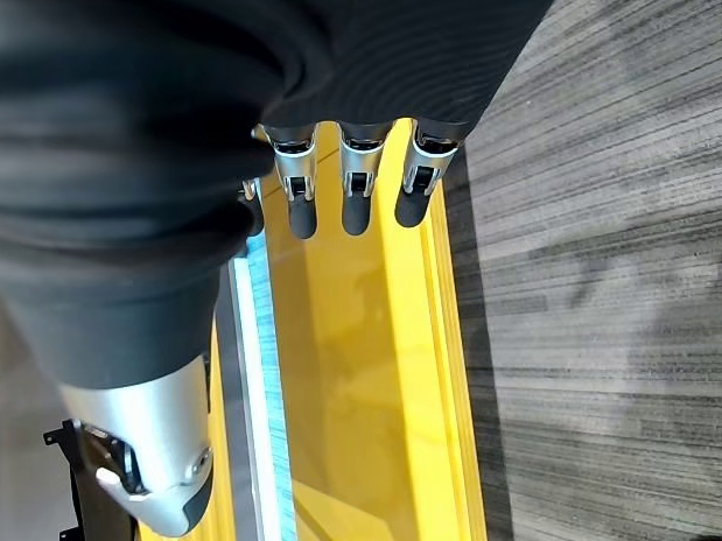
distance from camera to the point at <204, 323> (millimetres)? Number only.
71
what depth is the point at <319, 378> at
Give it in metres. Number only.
0.686
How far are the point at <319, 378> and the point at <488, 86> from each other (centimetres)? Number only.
65.4
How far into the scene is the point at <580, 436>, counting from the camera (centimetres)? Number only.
55.9
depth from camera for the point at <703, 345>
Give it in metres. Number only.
0.469
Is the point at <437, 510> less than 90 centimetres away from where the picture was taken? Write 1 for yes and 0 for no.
1
